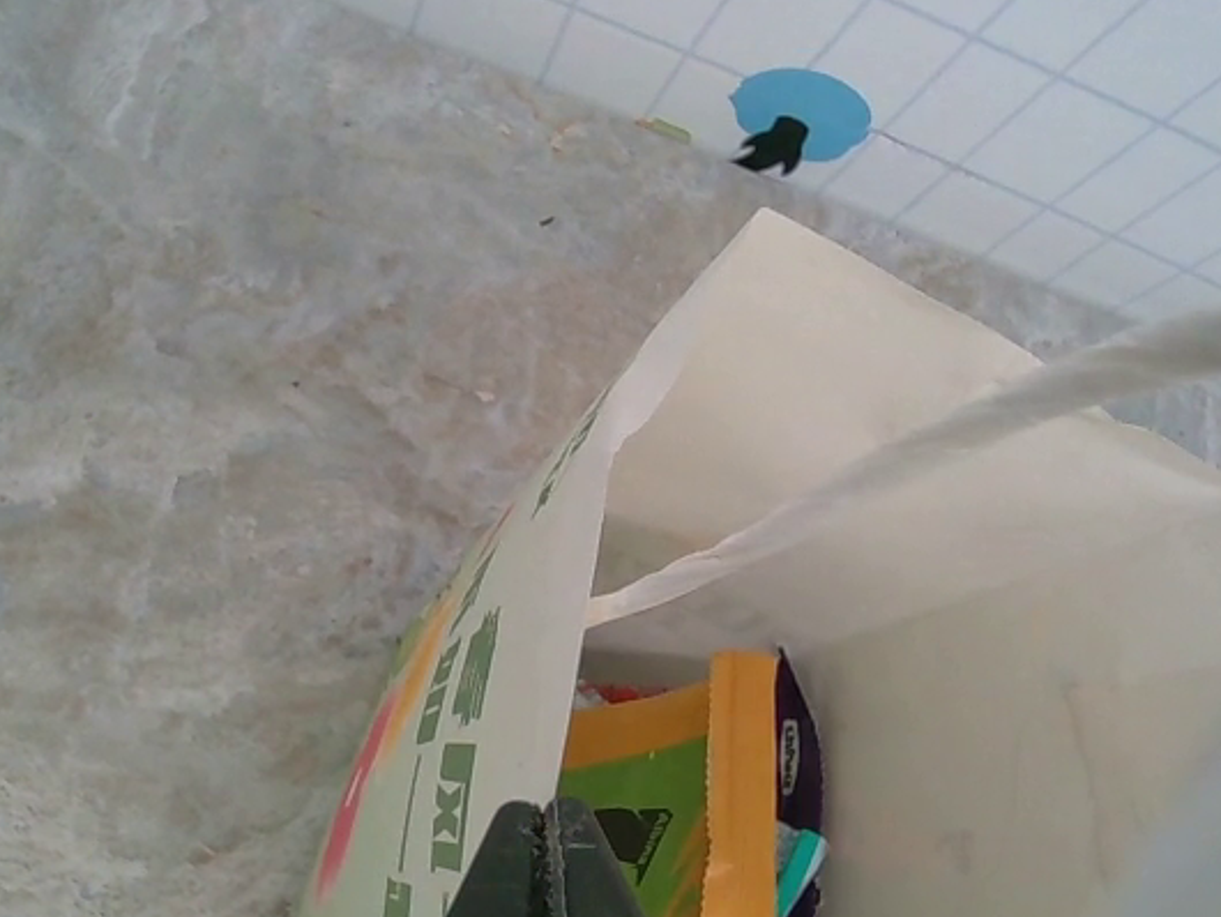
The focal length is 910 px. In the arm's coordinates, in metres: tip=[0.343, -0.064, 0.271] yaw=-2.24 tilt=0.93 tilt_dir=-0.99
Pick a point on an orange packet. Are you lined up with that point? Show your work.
Orange packet: at (733, 855)
Spot straight below the gripper: (260, 885)
Gap right in the image ≈ 0.062 m
Gap up in the image ≈ 0.002 m
Image right, in the arm's axes = (cos(yaw), sin(yaw)) = (cos(-2.24), sin(-2.24)) = (-0.620, -0.784)
Image up, in the arm's axes = (-sin(yaw), cos(yaw)) = (0.784, -0.620)
Move = gap right × image right + gap up × image up = 0.062 × (-0.620, -0.784) + 0.002 × (0.784, -0.620) = (-0.037, -0.050) m
Target = tip + move = (0.343, -0.064) + (-0.037, -0.050) = (0.306, -0.114) m
Length of the move = √((-0.037)² + (-0.050)²) = 0.062 m
Lined up (within 0.02 m)? 0.062 ≥ 0.02, so no
